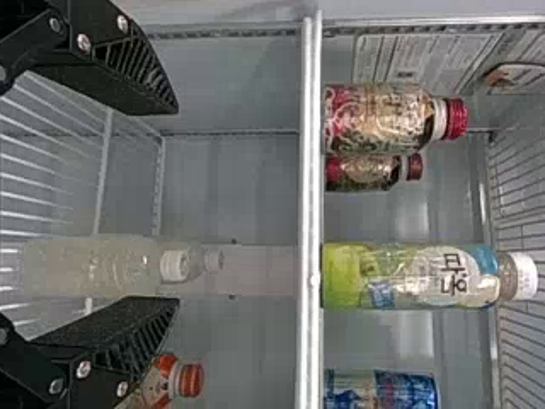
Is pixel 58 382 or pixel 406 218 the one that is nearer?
pixel 58 382

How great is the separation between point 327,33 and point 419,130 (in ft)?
0.429

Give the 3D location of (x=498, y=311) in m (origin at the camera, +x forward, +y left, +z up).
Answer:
(0.540, -0.350, -0.166)

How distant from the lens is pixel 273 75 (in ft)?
1.449

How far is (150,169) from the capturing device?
2.210 feet

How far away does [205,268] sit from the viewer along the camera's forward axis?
1.612 ft

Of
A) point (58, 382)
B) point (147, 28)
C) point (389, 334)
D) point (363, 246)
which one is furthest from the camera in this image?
point (389, 334)

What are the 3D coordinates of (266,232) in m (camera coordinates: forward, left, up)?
(0.645, 0.009, -0.049)

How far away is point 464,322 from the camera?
561mm

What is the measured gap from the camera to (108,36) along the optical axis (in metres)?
0.132

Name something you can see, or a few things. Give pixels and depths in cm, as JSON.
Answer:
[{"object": "cloudy white-capped bottle", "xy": [104, 264], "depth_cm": 36.7}]

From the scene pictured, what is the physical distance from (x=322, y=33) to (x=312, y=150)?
13.9 cm

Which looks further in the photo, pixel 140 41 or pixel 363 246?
pixel 363 246

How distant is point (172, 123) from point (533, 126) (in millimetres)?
525

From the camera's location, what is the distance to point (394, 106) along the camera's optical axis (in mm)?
300

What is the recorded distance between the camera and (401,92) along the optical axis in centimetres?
30.3

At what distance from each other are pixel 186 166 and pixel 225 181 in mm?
75

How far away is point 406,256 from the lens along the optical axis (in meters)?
0.300
